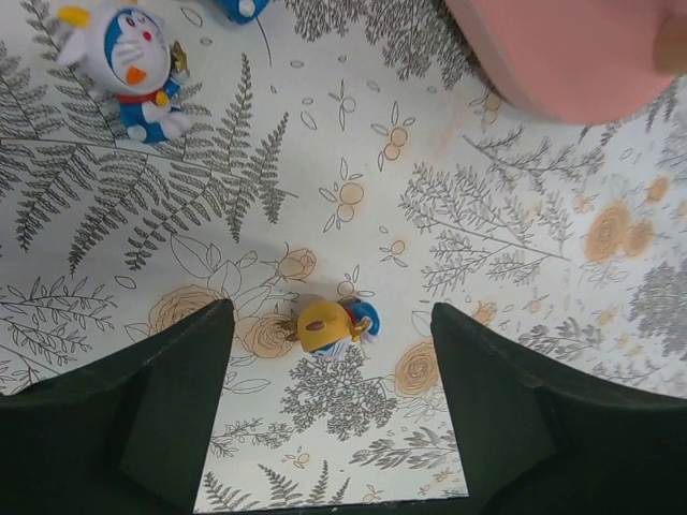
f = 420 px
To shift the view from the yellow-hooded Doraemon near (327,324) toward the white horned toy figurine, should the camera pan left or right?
left

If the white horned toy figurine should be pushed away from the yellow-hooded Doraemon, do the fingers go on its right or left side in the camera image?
right

